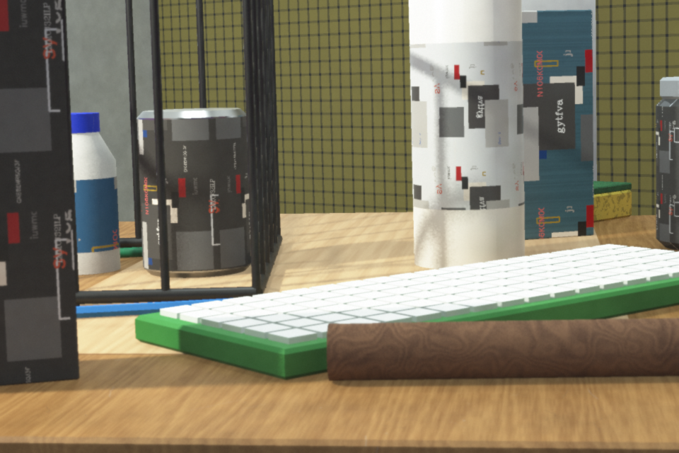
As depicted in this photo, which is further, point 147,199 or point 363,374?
point 147,199

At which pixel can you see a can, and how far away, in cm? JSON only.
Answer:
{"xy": [196, 192], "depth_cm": 95.3}

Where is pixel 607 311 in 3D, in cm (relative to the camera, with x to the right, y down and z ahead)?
(14.2, 4.5, 76.8)

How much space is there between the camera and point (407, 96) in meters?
3.845

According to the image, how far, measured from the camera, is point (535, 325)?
626 millimetres

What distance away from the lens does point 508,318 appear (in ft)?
2.372

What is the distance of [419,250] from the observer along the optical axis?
98.7 centimetres

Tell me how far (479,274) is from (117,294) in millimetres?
213

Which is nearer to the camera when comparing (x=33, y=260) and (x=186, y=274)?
(x=33, y=260)

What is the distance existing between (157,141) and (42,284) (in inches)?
8.37

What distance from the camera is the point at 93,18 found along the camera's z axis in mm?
4241

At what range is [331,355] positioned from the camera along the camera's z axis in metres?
0.625

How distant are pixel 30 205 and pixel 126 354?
0.344 ft

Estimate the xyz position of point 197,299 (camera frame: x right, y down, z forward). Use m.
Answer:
(-0.084, 0.043, 0.856)

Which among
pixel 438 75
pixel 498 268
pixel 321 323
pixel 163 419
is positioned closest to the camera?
pixel 163 419

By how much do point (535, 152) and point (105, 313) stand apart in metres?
0.421

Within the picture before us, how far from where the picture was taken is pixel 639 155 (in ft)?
11.258

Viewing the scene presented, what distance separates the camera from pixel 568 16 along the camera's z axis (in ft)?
3.635
